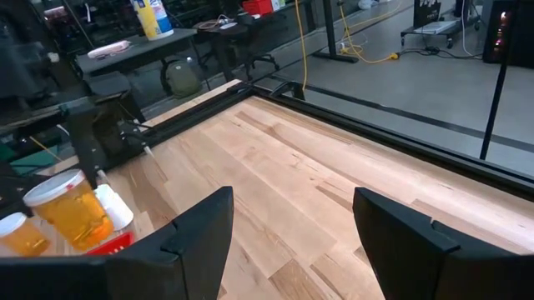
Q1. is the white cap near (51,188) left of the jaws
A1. yes

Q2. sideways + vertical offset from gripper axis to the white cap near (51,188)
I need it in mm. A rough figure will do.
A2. 273 millimeters left, then 98 millimeters down

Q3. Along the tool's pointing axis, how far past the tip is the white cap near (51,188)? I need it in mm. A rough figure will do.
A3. 184 millimeters

